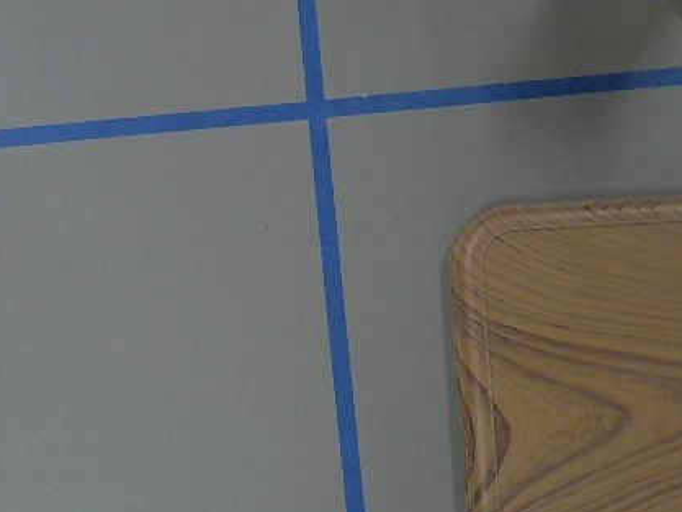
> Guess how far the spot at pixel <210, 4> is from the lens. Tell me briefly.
The spot at pixel <210, 4> sits about 0.417 m away.
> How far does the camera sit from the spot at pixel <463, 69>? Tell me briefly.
0.424 m.
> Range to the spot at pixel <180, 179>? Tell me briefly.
Roughly 0.414 m.
